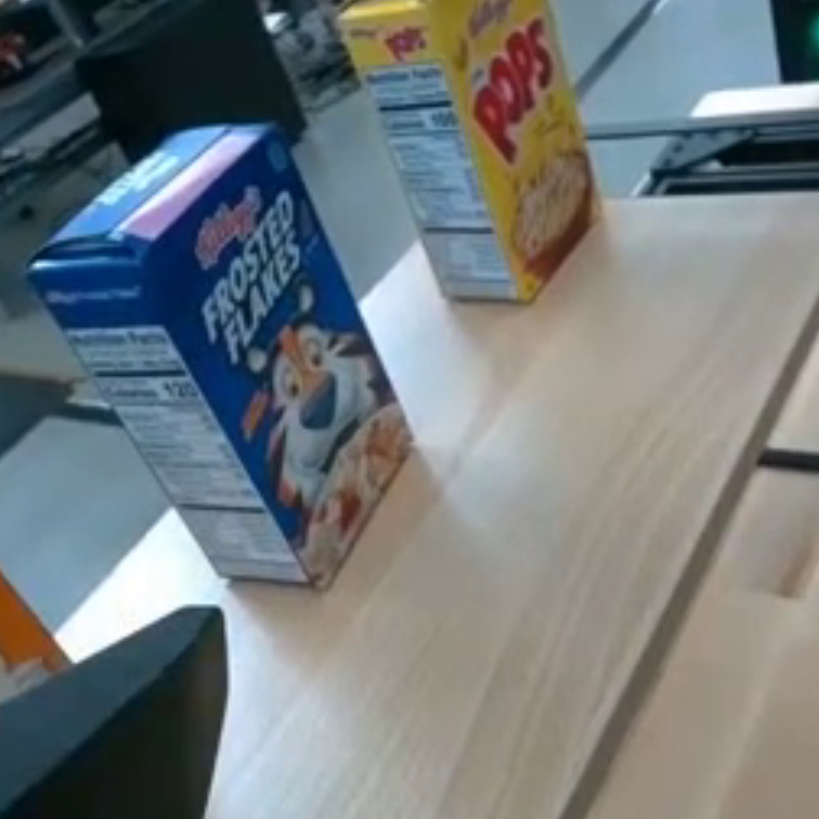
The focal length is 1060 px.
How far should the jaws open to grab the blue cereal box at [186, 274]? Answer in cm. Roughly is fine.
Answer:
8 centimetres
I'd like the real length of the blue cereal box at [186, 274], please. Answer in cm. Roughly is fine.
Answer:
12 centimetres
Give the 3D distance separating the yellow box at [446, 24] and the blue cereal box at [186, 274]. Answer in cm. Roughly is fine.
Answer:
15 centimetres
